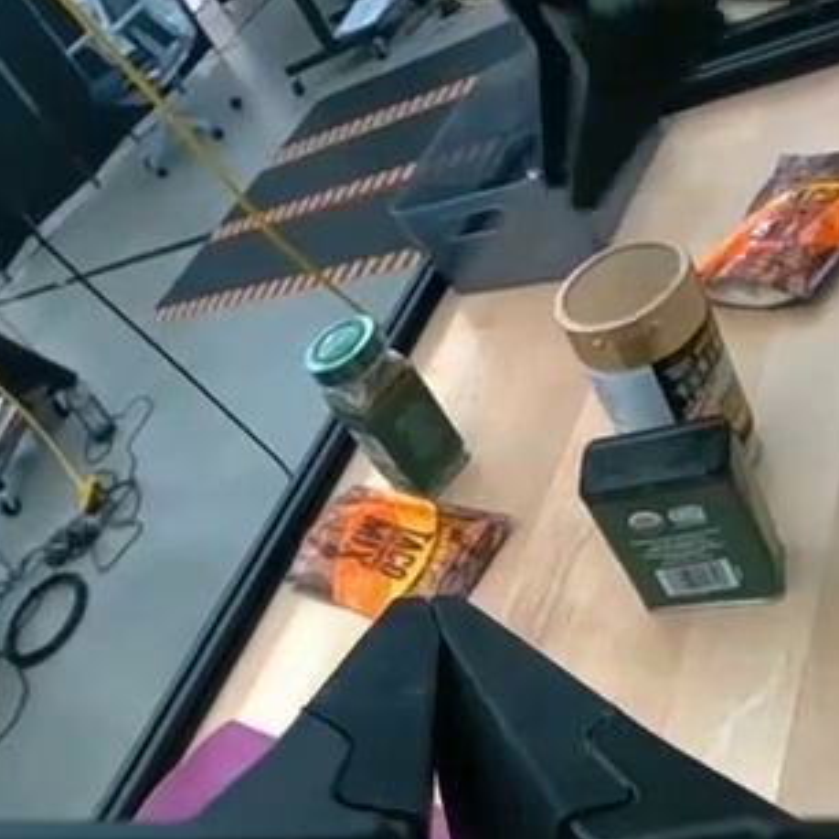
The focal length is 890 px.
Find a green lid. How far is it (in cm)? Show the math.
Pixel: (344, 349)
Opposite edges: (309, 373), (376, 329)
Span in pixels = √((376 - 309)² + (373 - 329)²) = 80 px
True span ≈ 4.2 cm
Distance = focal length · true span / span in pixels = 890 · 4.2 / 80 = 46.7 cm
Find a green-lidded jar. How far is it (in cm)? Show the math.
Pixel: (387, 407)
Opposite edges: (329, 330), (446, 485)
Span in pixels = √((446 - 329)² + (485 - 330)²) = 194 px
True span ≈ 11.4 cm
Distance = focal length · true span / span in pixels = 890 · 11.4 / 194 = 52.3 cm
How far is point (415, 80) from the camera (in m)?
3.81
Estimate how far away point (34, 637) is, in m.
2.46
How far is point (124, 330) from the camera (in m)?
3.75
